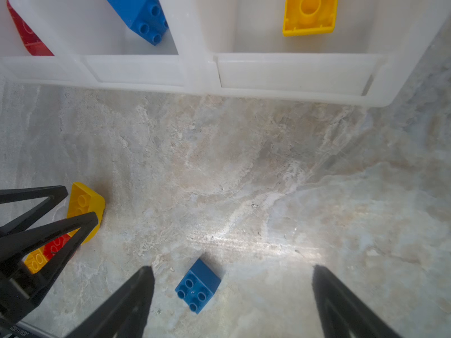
Question: Pushed sideways the short way to the frame's border, which border does the yellow lego at [310, 15] hit, left or right?
Answer: Right.

Question: For someone facing the lens head-on, which arm, left or right, could reach the yellow lego at [310, 15] without crossing their body?
Answer: Left.

Question: If a cord tied at the lens exactly reached the yellow lego at [310, 15], would it be too short for the blue lego at [197, 286]?
Answer: Yes.

Question: If a gradient fades the image to black at its bottom edge, which of the blue lego at [197, 286] or the yellow lego at [310, 15] would be dimmed more?
Answer: The blue lego.

